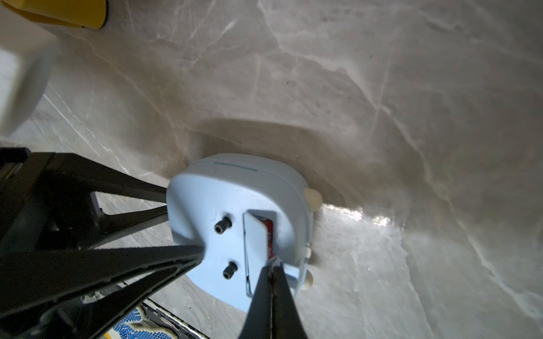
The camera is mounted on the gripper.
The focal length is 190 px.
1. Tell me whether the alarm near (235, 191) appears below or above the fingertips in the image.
The alarm near (235, 191) appears above the fingertips in the image.
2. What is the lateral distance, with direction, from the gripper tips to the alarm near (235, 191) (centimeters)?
Lining my fingers up with the alarm near (235, 191) takes a sideways move of 1.9 centimeters left.
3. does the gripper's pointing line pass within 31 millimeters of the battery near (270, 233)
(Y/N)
Y
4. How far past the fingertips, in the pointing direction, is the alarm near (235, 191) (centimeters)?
The remaining forward travel before the fingers are even with the alarm near (235, 191) is 2.0 centimeters.
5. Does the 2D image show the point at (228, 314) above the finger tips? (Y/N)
N.
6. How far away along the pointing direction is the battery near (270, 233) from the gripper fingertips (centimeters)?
Counting only the direction the gripper points, the battery near (270, 233) is ahead of the jaw tips by 1.1 centimeters.
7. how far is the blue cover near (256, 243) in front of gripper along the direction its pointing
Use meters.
To be level with the blue cover near (256, 243), the gripper must still advance 0.012 meters.
